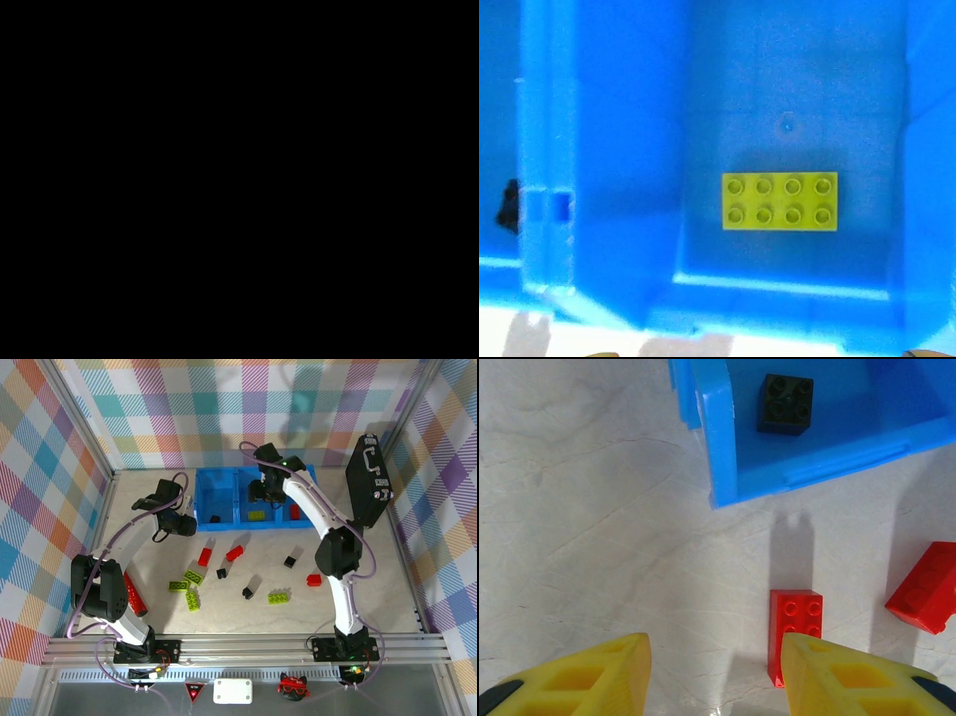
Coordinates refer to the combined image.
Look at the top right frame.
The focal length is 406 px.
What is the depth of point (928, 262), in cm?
15.8
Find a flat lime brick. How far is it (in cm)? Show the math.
Position in the image: (780, 201)
Endpoints: (722, 201), (837, 201)
Apparent size = 837 - 722 = 115 px
Physical size ≈ 6.3 cm
Depth = focal length × physical size / apparent size = 406 × 6.3 / 115 = 22.2 cm
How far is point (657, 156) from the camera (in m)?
0.212
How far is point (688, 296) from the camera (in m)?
0.224
